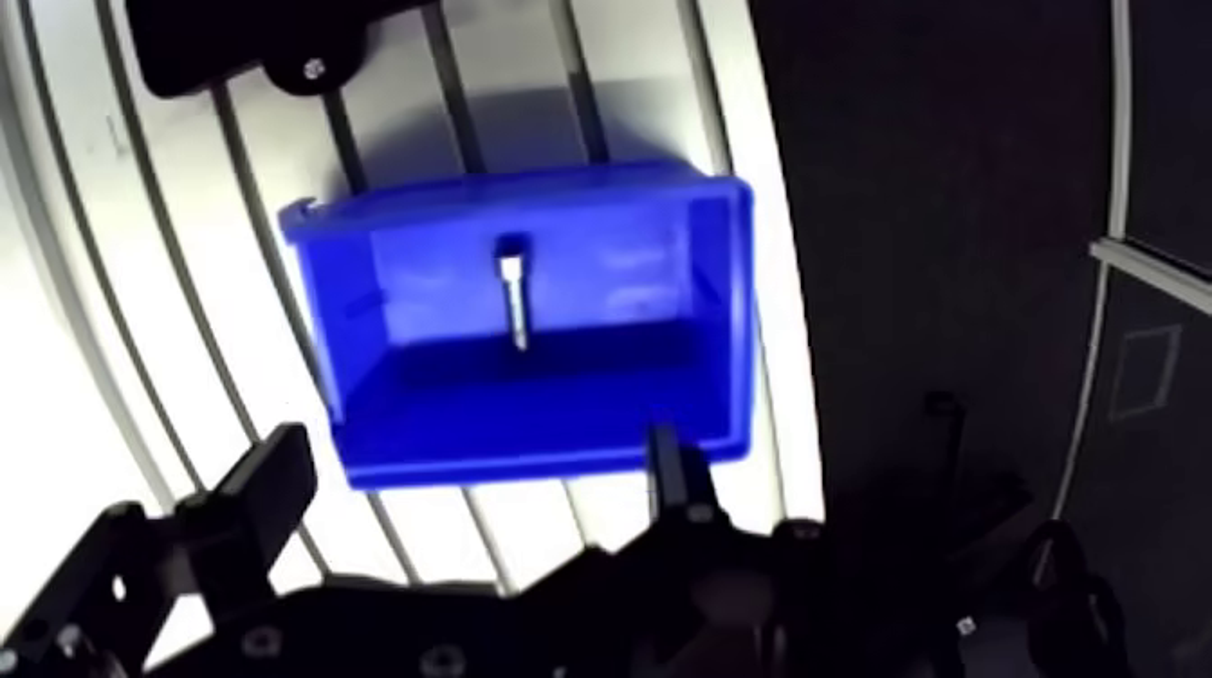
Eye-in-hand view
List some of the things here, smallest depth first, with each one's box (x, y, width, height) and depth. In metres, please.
silver metal bolt: [242, 626, 41, 34]; 0.081 m
silver metal bolt: [56, 624, 27, 34]; 0.082 m
silver metal bolt: [685, 503, 29, 22]; 0.121 m
silver metal bolt: [498, 254, 30, 98]; 0.276 m
blue plastic bin: [281, 164, 473, 325]; 0.292 m

